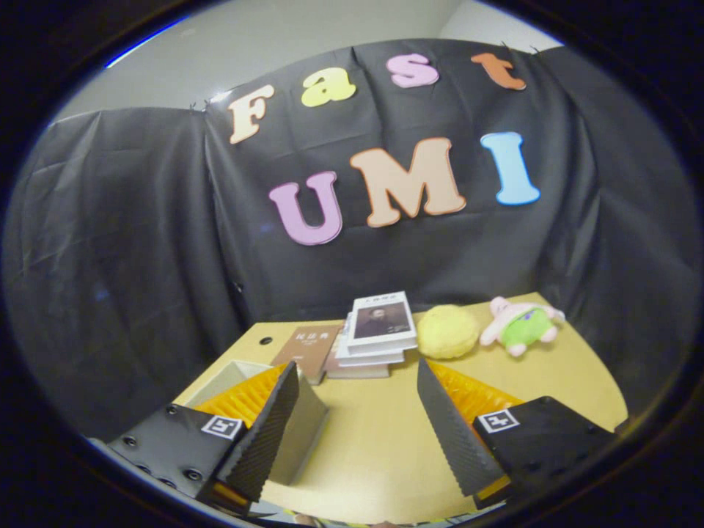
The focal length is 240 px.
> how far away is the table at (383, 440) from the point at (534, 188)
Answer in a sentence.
My estimate is 88.9 cm.
